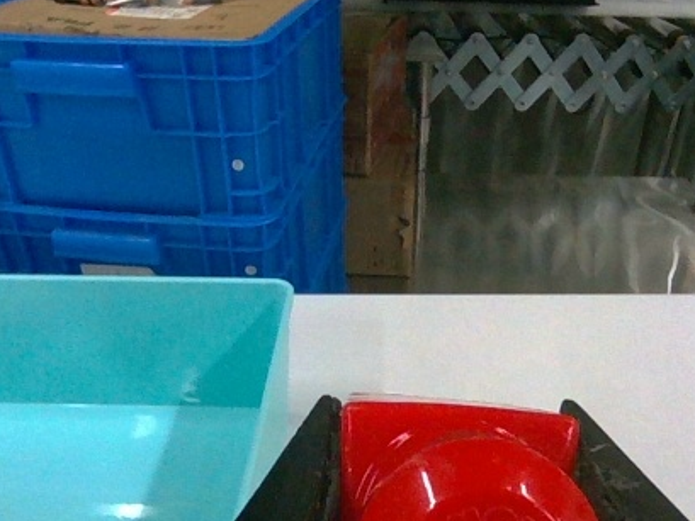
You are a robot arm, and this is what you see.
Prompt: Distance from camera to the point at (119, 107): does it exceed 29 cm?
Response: Yes.

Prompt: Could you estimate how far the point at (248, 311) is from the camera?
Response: Around 43.2 cm.

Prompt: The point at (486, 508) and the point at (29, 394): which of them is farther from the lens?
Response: The point at (29, 394).

